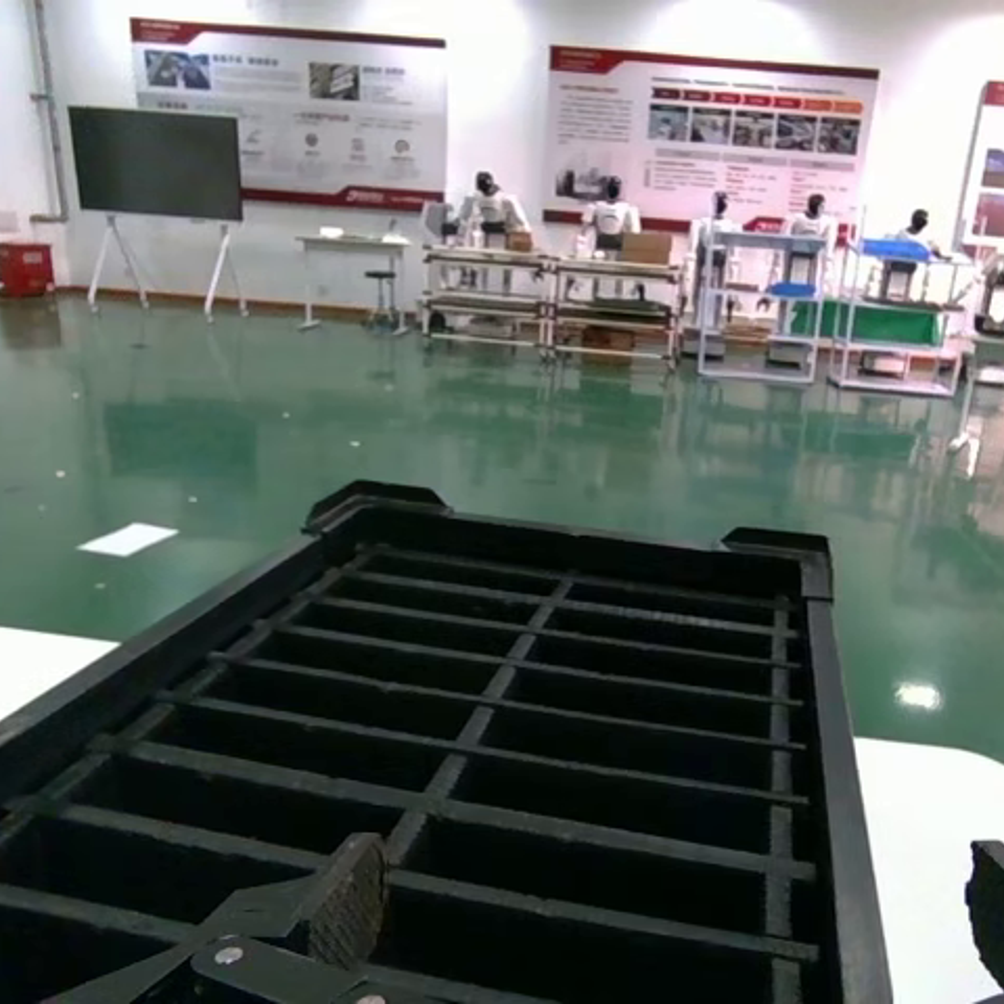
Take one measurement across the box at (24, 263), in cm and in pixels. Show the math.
Physical span ≈ 40.9 cm
Edges: (24, 243), (24, 295)
Span in pixels = 295 - 243 = 52 px
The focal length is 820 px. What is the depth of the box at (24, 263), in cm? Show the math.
Distance = focal length × physical span / span in pixels = 820 × 40.9 / 52 = 645.0 cm
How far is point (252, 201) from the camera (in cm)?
656.9
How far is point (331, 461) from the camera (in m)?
3.557
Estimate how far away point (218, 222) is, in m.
6.401
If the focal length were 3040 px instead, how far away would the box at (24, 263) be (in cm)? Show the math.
Distance = focal length × physical span / span in pixels = 3040 × 40.9 / 52 = 2391.1 cm
